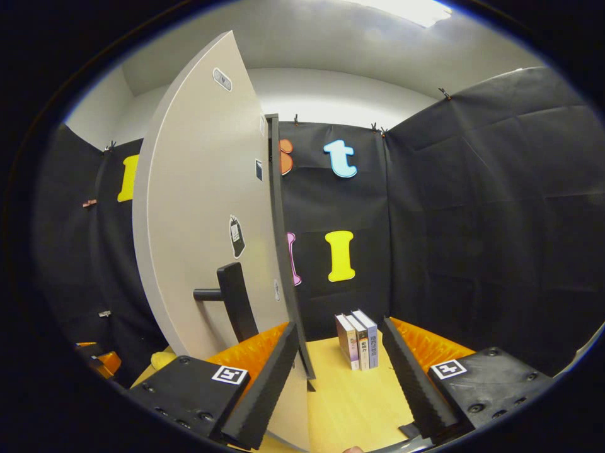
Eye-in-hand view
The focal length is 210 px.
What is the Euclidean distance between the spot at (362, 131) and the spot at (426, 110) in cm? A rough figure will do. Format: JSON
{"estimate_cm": 47}
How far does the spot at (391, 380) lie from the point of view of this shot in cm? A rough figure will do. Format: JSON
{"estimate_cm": 42}
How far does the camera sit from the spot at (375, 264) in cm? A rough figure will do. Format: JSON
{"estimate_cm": 102}
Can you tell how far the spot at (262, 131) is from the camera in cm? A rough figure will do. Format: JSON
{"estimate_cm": 38}
